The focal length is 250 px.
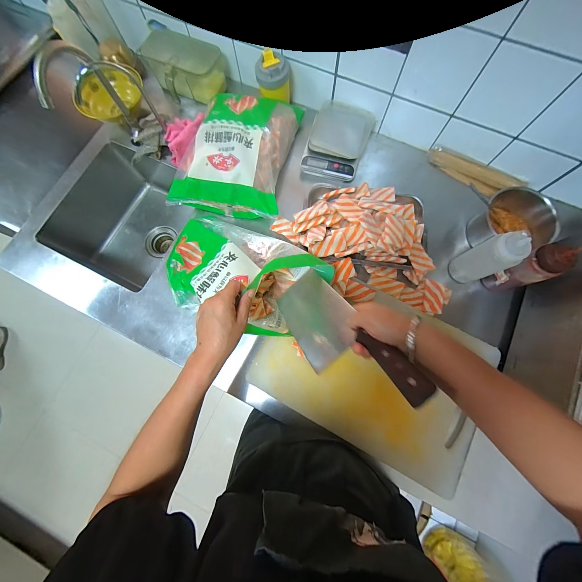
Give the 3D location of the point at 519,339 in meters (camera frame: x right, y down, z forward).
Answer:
(0.490, 0.104, 0.534)

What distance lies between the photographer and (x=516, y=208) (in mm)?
597

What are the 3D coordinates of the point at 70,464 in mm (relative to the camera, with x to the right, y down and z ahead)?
(-1116, 876, 1263)

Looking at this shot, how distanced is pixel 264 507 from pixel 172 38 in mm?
1034

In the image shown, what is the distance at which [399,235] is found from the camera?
21.27 inches

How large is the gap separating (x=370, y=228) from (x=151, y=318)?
0.552 m

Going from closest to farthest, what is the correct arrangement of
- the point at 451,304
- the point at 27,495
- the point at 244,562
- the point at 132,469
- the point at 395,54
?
the point at 244,562
the point at 132,469
the point at 395,54
the point at 451,304
the point at 27,495

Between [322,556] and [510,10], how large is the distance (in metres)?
0.795

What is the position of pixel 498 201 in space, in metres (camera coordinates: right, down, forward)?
(0.517, -0.224, 0.620)

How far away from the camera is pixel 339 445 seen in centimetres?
44.6

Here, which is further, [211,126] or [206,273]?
[211,126]

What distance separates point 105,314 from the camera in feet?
1.997

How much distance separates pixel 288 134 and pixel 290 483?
751 mm

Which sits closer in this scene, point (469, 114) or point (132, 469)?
point (132, 469)

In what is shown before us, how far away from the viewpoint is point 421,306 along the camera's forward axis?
59.0 cm

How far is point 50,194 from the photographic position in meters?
0.694

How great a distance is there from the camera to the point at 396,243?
1.768ft

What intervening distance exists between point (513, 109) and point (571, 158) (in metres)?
0.179

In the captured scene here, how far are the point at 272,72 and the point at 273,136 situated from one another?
169mm

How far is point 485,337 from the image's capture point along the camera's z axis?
2.052 feet

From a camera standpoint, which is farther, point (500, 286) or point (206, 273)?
point (500, 286)

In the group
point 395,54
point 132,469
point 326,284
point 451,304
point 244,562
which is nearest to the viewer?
point 244,562

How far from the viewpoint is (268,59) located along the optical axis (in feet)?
2.038
